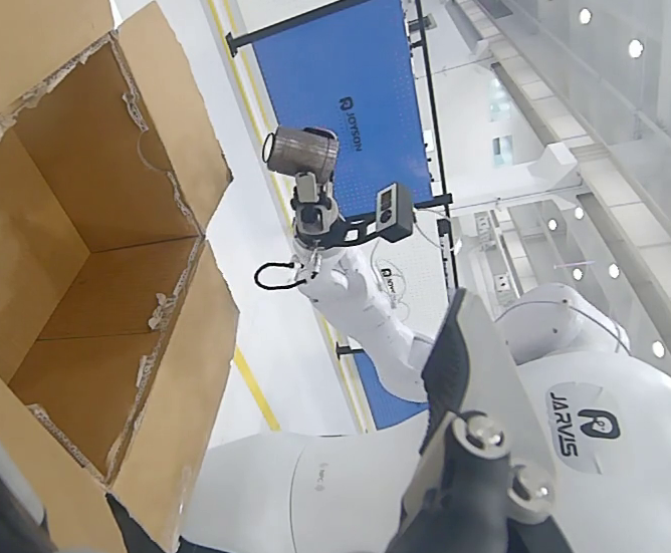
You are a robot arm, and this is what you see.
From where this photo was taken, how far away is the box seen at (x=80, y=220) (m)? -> 0.52 m
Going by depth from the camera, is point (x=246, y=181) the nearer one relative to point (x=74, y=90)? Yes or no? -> No
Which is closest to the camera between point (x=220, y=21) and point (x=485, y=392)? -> Point (x=485, y=392)
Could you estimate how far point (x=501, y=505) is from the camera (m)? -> 0.08 m
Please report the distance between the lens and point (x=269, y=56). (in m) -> 2.97 m
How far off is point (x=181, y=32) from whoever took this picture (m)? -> 2.35 m
